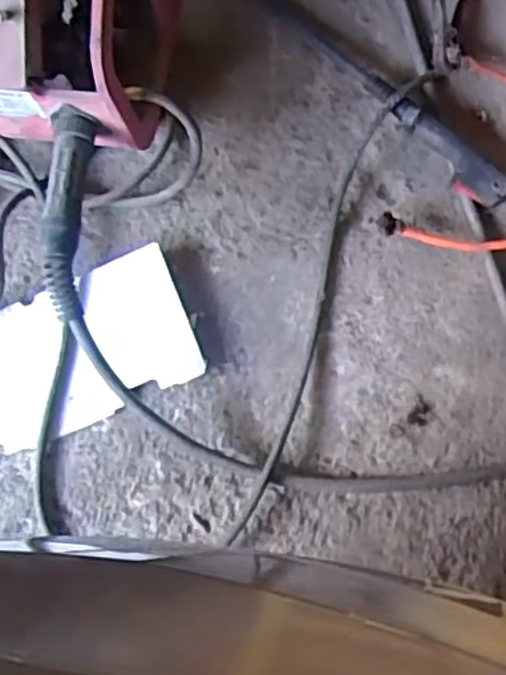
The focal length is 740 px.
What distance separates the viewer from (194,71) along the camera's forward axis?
1.00 metres

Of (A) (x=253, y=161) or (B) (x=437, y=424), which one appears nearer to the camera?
(B) (x=437, y=424)

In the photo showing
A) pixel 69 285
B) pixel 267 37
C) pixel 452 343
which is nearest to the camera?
pixel 69 285

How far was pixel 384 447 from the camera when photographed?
2.895 feet

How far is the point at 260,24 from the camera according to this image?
39.76 inches

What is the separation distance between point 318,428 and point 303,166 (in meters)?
0.34

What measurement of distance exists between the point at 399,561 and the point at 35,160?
2.235 ft

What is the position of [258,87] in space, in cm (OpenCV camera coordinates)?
(0.8, -34.9, 100.6)

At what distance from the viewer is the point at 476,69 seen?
92.6cm

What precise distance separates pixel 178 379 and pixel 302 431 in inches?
6.32

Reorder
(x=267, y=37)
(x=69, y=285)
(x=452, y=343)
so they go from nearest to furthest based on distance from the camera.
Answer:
1. (x=69, y=285)
2. (x=452, y=343)
3. (x=267, y=37)

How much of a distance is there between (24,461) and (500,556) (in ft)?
1.84

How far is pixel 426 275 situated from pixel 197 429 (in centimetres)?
34.1

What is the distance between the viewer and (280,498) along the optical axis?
0.88m

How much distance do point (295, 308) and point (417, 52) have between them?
1.298ft

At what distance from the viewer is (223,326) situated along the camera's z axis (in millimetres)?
941

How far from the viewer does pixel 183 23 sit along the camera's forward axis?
39.01 inches

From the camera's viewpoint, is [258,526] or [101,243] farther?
[101,243]

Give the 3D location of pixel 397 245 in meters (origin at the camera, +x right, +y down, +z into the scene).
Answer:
(0.187, -0.120, 0.930)

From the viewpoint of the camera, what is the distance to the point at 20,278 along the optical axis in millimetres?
975

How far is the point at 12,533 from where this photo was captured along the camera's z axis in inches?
36.19

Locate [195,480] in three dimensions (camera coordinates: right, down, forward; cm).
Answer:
(-6.2, 16.3, 90.3)

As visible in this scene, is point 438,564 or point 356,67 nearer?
point 438,564
